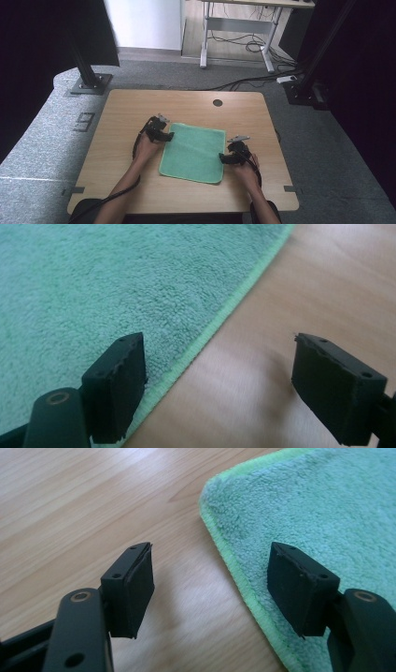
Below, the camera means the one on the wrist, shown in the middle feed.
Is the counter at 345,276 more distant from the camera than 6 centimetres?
Yes.
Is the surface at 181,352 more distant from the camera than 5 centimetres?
Yes.
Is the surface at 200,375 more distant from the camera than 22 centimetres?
No.
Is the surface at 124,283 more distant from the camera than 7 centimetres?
Yes.
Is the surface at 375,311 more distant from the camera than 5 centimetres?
Yes.
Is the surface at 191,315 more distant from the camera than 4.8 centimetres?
Yes.
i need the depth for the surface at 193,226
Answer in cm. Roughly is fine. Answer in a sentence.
Its depth is about 13 centimetres.
